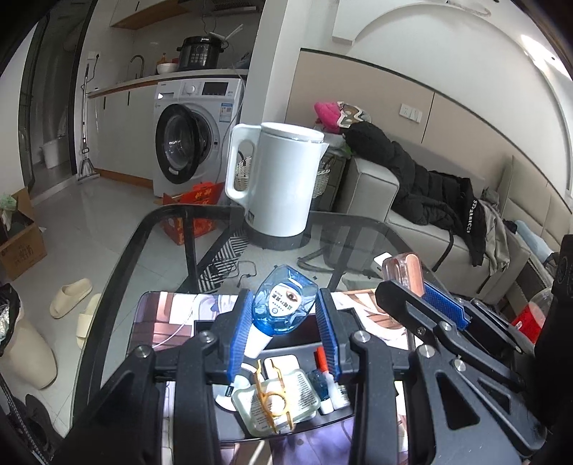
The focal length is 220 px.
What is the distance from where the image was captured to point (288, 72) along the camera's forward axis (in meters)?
1.123

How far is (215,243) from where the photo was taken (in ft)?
1.339

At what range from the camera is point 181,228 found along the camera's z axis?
16.88 inches

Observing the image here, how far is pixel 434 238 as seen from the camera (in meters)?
0.876

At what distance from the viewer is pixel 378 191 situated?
0.827 m

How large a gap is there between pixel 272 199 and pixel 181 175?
3.015ft

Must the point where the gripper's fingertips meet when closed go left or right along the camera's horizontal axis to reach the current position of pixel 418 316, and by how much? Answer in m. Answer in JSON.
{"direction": "right", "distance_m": 0.066}

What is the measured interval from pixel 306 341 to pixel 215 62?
157.6 cm

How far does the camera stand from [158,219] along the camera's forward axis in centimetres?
44.1

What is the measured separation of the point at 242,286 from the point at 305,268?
122 millimetres

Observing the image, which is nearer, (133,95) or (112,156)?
(133,95)

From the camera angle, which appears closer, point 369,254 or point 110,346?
point 110,346

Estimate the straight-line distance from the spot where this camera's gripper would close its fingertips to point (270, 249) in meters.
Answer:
0.297

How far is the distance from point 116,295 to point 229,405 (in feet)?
0.770

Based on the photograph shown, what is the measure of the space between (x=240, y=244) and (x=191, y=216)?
15.2cm

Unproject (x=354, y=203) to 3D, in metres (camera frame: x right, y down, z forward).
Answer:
(0.289, -0.143, 0.883)

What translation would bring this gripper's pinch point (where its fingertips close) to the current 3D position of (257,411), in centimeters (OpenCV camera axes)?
(-2.5, 12.0, 2.0)

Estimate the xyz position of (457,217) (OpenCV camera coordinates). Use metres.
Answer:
(0.921, -0.108, 0.906)

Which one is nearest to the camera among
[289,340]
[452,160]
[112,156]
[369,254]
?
[289,340]

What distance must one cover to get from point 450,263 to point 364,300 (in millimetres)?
922

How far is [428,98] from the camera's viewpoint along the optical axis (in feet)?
3.608

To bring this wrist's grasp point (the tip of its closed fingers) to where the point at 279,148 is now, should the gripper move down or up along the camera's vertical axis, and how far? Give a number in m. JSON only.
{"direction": "up", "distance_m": 0.196}

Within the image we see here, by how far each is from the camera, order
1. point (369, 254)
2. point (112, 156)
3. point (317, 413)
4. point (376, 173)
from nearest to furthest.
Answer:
point (317, 413)
point (369, 254)
point (376, 173)
point (112, 156)

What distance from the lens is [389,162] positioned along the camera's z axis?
0.970 meters

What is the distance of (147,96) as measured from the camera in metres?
1.076

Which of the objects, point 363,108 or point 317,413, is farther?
point 363,108

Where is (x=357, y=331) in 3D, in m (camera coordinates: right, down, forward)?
(0.028, 0.037, 0.077)
